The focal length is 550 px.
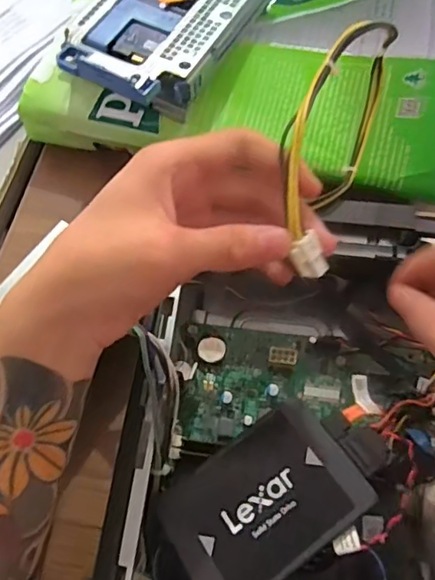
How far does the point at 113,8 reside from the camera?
0.431m

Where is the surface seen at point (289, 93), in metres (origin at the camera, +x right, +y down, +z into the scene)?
(0.058, -0.158, 0.434)

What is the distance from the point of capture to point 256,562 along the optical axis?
0.934ft

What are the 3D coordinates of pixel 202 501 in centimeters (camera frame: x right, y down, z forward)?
(-0.8, 11.2, 30.5)

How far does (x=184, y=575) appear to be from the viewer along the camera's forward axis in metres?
0.296

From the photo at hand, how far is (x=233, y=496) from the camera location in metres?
0.303

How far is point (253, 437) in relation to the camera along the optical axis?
31.6 cm

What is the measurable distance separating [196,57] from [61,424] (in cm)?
28.2

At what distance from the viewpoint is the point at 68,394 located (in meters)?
0.265

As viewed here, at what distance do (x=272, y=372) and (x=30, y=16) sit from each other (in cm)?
42.0

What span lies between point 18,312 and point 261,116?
0.888ft

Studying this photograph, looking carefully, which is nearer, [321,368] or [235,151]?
[235,151]

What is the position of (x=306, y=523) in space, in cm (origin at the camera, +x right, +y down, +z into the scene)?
(4.5, 11.7, 28.9)

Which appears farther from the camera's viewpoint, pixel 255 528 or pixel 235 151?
pixel 255 528

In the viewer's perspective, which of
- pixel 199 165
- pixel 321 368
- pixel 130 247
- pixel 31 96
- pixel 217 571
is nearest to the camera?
pixel 130 247

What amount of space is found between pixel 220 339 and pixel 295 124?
19.4 centimetres

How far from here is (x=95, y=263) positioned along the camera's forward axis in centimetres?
23.2

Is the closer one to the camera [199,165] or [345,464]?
[199,165]

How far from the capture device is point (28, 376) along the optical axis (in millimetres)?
251

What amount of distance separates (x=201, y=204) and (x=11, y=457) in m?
0.145

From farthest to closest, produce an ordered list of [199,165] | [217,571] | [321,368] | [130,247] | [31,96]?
[31,96] → [321,368] → [217,571] → [199,165] → [130,247]

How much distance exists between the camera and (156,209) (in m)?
0.241

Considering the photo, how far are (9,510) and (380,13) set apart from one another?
469 mm
